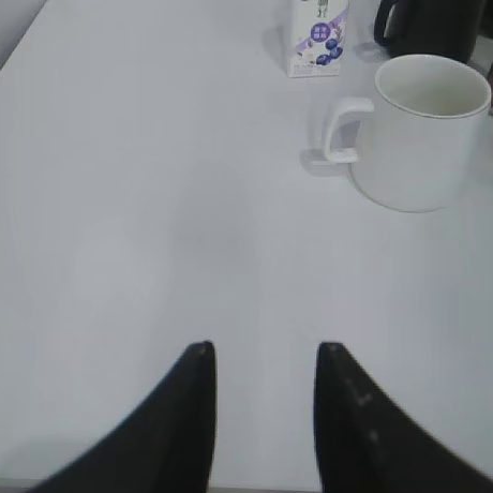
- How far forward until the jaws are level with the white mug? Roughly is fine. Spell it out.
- twenty-seven centimetres
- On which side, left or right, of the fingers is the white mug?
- right
